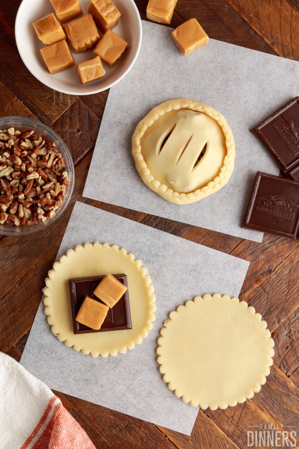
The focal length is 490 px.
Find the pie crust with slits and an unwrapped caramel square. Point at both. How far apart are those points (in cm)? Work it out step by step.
Pie crust with slits: pixel (184, 150), depth ≈ 36.4 cm
Unwrapped caramel square: pixel (82, 33), depth ≈ 35.3 cm
Offset across the image ≈ 11.2 cm
Depth offset = 36.4 - 35.3 = 1.1 cm
Distance = √(offset across the image² + depth offset²) = √(11.2² + 1.1²) = 11.3 cm
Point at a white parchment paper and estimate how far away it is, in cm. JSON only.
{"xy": [140, 362], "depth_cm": 37.8}
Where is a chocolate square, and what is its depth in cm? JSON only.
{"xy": [113, 314], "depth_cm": 36.9}
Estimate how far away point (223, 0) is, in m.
0.379
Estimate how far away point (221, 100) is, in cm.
38.1
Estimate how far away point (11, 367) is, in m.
0.365
